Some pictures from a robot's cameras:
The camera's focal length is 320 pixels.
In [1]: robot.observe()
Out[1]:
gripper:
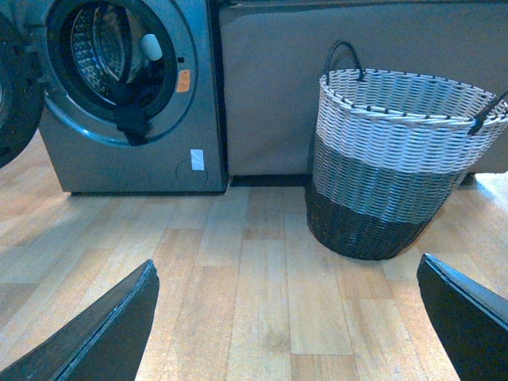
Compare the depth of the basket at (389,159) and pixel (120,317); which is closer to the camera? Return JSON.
{"answer": "pixel (120,317)"}

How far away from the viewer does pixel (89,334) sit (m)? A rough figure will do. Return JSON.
{"answer_m": 0.07}

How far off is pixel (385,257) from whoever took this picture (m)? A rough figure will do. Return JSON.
{"answer_m": 0.86}

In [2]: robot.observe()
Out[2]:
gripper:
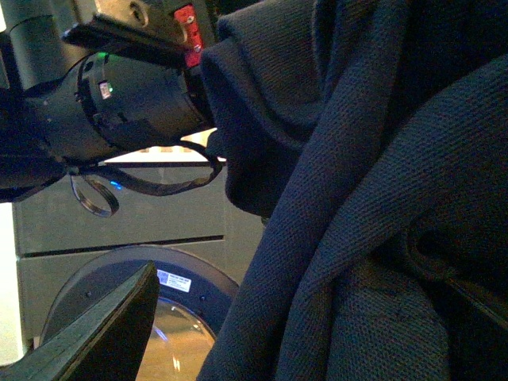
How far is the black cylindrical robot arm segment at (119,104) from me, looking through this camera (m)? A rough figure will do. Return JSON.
{"answer_m": 0.13}

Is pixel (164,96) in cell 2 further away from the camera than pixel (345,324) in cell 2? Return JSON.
{"answer": true}

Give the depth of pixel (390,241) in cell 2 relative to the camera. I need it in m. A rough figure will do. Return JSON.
{"answer_m": 0.07}

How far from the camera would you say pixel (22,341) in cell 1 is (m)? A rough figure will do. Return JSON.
{"answer_m": 0.66}

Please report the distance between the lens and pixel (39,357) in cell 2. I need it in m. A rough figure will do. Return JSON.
{"answer_m": 0.06}

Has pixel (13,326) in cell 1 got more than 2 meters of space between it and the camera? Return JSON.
{"answer": false}

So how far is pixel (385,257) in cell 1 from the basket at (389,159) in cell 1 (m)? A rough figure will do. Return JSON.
{"answer_m": 0.31}

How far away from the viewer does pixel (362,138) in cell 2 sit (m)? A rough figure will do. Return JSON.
{"answer_m": 0.07}

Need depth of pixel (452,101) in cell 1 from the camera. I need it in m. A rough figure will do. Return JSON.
{"answer_m": 0.86}

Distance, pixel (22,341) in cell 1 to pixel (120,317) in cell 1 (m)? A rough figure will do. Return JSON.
{"answer_m": 0.80}

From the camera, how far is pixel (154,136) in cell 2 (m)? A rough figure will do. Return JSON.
{"answer_m": 0.14}

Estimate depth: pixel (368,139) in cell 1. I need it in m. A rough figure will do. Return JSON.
{"answer_m": 0.69}

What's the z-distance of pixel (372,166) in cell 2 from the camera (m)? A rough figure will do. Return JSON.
{"answer_m": 0.07}

